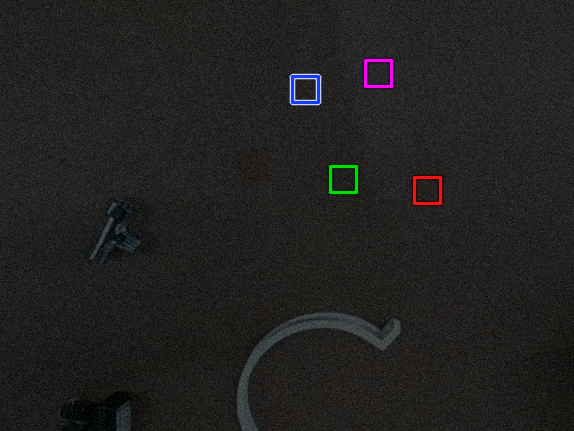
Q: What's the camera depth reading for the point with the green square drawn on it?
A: 51.7 cm
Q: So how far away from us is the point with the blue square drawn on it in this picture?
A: 51.0 cm
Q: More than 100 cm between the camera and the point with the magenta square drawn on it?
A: No
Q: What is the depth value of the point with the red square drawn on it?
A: 51.5 cm
